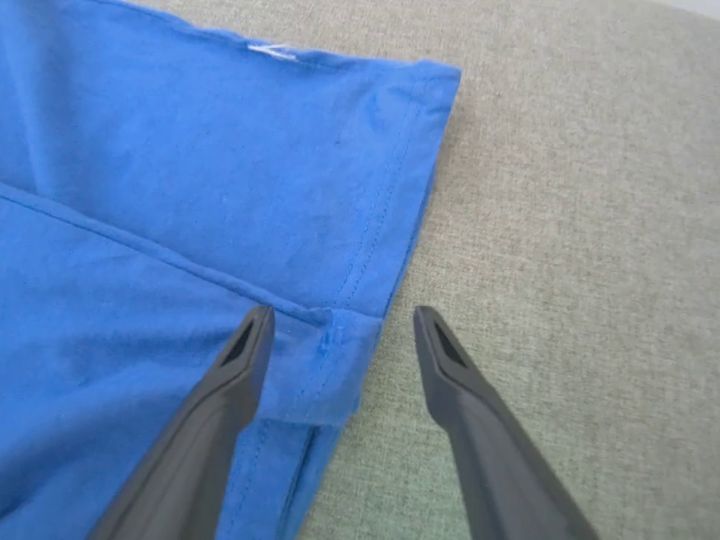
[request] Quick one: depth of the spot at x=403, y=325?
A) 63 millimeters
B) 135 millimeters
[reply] B) 135 millimeters
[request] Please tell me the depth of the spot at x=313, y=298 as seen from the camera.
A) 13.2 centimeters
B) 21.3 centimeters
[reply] A) 13.2 centimeters
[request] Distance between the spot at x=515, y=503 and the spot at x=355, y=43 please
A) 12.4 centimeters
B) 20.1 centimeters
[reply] B) 20.1 centimeters
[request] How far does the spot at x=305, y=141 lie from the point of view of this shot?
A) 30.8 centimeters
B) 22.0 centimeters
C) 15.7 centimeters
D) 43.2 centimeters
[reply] C) 15.7 centimeters
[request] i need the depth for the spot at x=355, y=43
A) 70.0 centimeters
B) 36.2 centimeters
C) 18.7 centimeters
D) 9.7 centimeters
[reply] C) 18.7 centimeters
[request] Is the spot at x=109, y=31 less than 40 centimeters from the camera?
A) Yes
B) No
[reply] A) Yes
